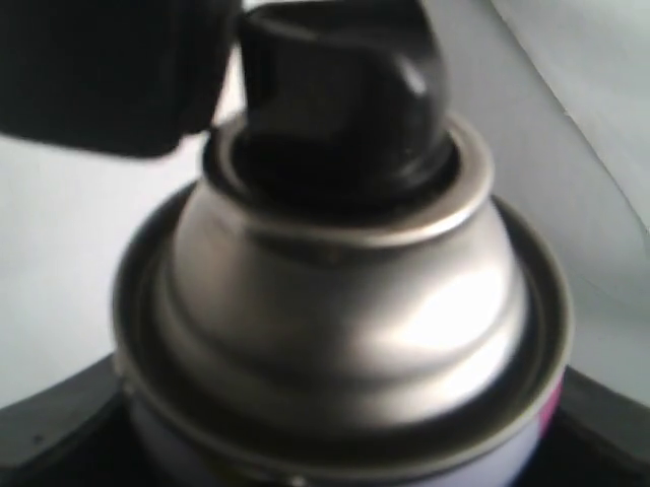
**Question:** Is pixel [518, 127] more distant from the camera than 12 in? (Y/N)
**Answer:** Y

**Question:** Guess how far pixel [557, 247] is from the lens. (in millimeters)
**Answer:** 742 mm

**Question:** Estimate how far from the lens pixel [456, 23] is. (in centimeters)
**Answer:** 72 cm

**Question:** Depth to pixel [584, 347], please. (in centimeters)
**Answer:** 77 cm

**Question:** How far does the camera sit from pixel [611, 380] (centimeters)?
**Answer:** 76 cm

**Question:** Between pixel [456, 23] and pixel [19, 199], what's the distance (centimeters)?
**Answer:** 67 cm

